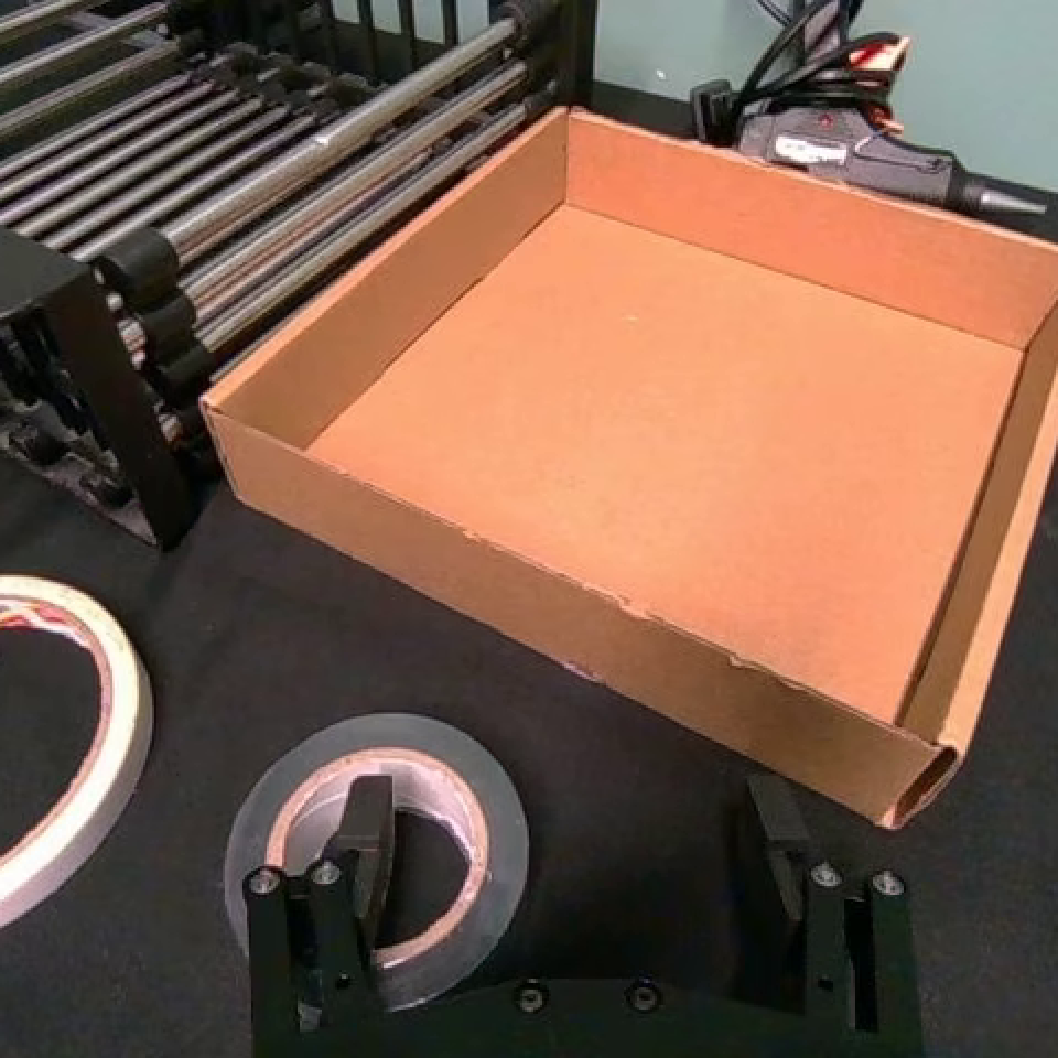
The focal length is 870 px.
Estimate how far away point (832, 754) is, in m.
0.188
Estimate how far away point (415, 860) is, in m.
0.193
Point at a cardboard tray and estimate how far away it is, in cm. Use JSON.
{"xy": [697, 417], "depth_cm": 28.2}
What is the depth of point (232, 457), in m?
0.242
